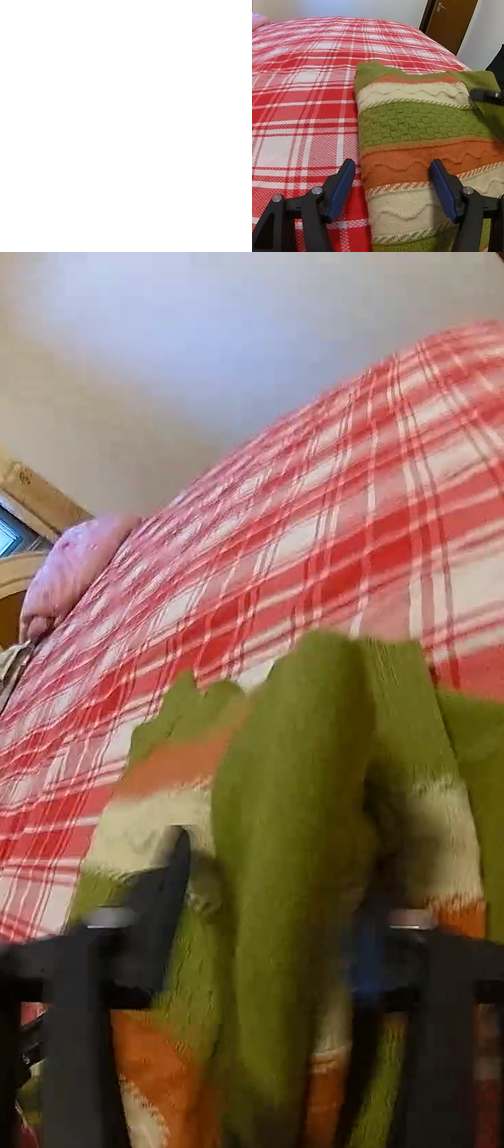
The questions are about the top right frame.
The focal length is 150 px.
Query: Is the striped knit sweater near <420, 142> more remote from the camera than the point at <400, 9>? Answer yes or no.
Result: No.
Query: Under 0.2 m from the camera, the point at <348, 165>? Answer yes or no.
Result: Yes.
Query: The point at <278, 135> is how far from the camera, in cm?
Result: 15.5 cm.
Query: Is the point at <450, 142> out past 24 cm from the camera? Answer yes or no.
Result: No.
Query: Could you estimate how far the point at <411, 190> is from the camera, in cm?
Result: 10.4 cm.
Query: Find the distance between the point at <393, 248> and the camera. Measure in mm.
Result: 78 mm.
